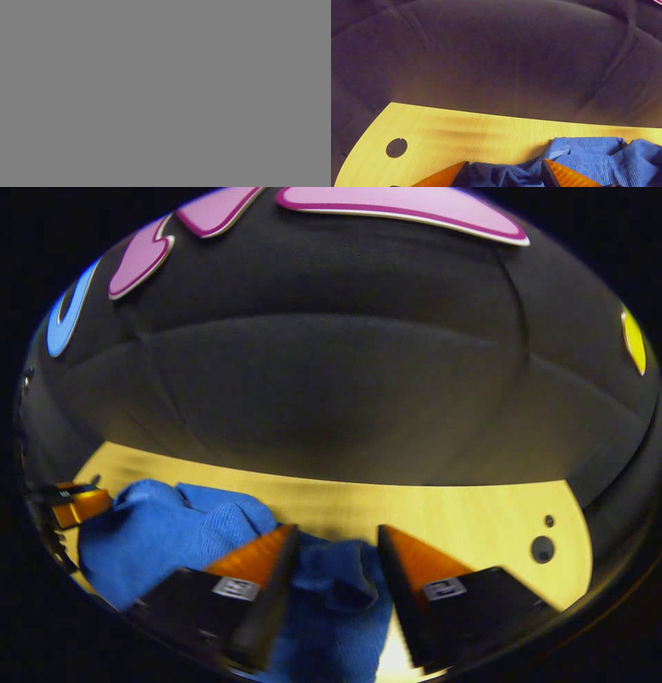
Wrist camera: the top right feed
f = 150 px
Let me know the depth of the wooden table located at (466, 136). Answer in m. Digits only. 0.316
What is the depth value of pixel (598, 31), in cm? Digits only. 17.3
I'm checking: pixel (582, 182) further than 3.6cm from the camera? yes
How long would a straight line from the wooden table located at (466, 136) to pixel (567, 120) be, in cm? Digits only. 24.8
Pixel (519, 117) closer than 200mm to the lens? no
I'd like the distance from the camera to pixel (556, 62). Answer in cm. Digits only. 23.2
